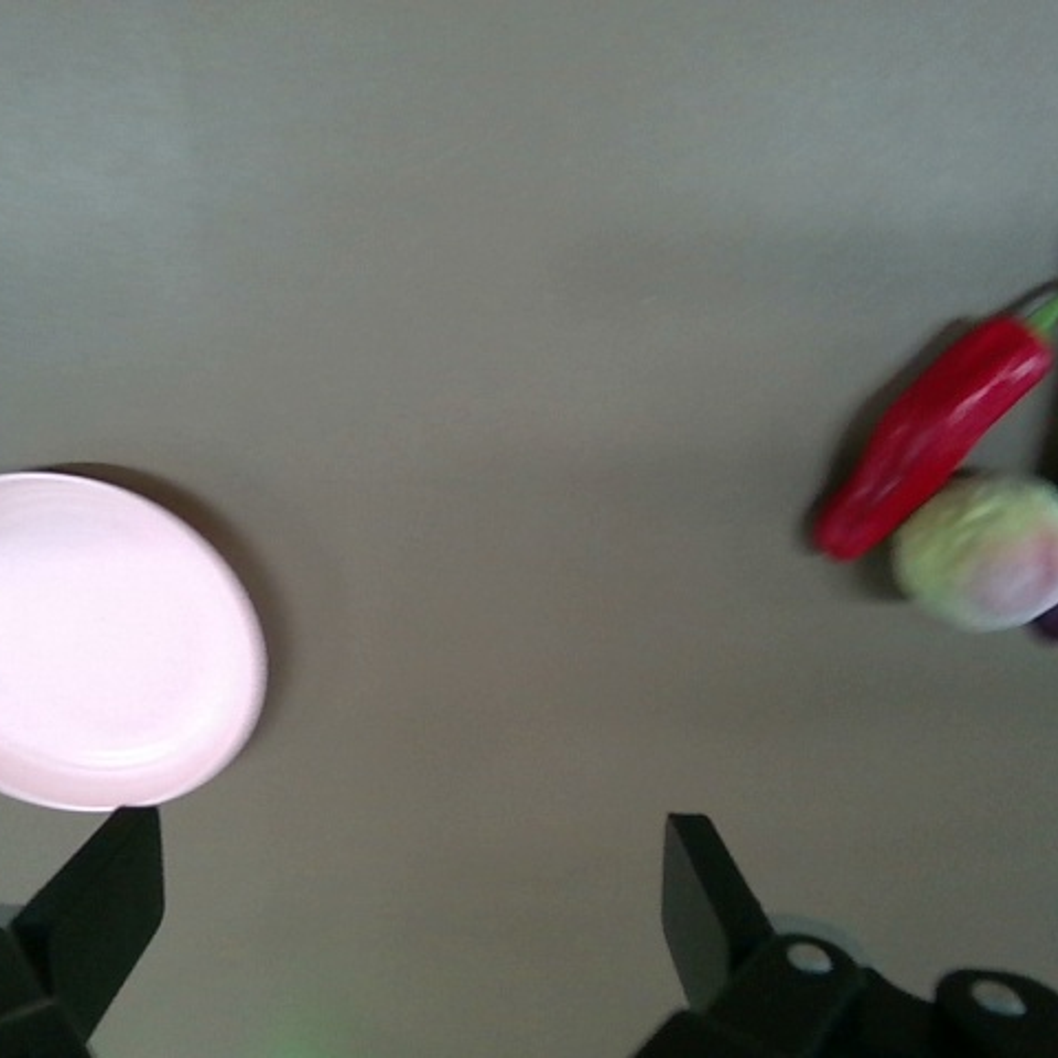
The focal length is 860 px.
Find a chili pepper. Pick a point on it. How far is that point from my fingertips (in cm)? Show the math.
Where the fingertips would meet: at (413, 861), depth ~ 16.4 cm
Chili pepper: at (977, 380), depth ~ 38.4 cm
Forward = object depth - fingertip depth = 38.4 - 16.4 = 22.0 cm
Right of the fingertips ~ 24.1 cm
Down from the fingertips ~ -13.4 cm
Total distance = sqrt(forward**2 + right**2 + down**2) = sqrt(22.0**2 + 24.1**2 + (-13.4)**2) = 35.3 cm
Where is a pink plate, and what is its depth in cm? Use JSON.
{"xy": [67, 640], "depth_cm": 46.0}
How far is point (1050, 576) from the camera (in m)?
0.385
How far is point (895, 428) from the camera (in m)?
0.403
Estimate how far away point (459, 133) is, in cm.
37.8
